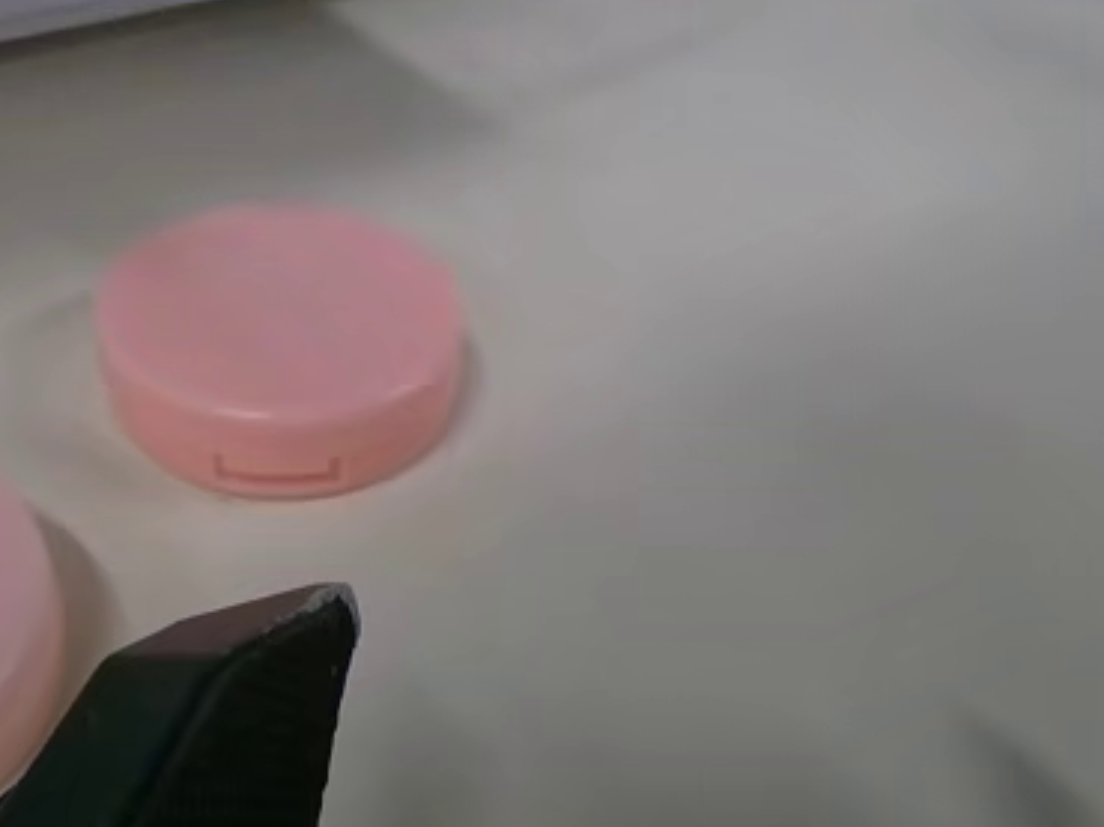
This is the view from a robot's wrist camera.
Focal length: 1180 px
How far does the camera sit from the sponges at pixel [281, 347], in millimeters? 176 millimeters
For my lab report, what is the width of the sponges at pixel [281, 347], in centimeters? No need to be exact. 5 centimeters
